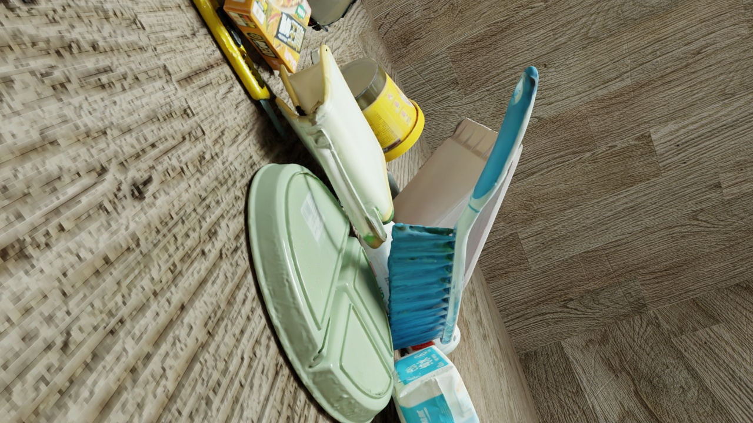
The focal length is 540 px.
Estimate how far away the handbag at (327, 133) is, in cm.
52.0
